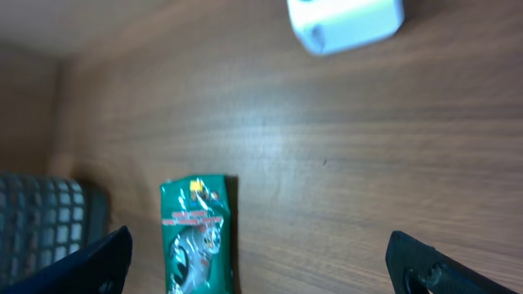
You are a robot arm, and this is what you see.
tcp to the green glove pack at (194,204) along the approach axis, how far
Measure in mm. ~217 millimeters
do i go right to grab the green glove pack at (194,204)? no
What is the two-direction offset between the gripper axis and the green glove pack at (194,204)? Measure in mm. 87 millimeters left; 147 millimeters down
